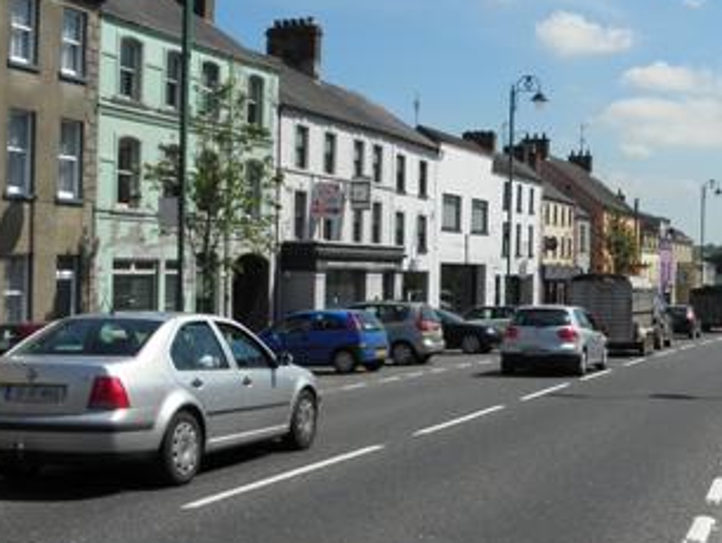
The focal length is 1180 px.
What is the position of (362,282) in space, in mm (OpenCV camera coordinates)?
(81, 418, 46583)

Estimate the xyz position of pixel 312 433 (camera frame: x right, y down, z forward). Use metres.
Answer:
(-0.53, 1.80, 13.33)

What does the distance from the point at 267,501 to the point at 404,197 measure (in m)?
42.2

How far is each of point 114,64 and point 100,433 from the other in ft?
79.0

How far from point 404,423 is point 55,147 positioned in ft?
55.0

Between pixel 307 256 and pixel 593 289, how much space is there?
33.7 feet

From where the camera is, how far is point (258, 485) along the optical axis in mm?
10592

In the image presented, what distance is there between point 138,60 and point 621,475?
998 inches

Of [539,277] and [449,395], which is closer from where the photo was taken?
[449,395]

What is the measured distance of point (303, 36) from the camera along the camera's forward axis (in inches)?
1944

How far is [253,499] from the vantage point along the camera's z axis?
9850 mm

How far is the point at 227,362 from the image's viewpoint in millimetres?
11748

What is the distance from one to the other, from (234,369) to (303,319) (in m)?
17.7

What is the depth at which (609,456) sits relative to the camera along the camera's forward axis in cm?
1259

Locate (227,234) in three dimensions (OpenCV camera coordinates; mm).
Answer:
(-3428, -951, 31484)

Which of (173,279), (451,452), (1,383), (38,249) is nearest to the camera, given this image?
(1,383)

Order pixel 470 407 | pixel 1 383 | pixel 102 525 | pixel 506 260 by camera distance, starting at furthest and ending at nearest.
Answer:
1. pixel 506 260
2. pixel 470 407
3. pixel 1 383
4. pixel 102 525

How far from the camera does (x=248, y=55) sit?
129 feet

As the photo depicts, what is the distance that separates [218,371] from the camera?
11480 mm

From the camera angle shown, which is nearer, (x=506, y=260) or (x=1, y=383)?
(x=1, y=383)

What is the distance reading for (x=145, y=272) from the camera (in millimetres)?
34075

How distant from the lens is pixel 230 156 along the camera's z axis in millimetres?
31959

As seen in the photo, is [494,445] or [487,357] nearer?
[494,445]
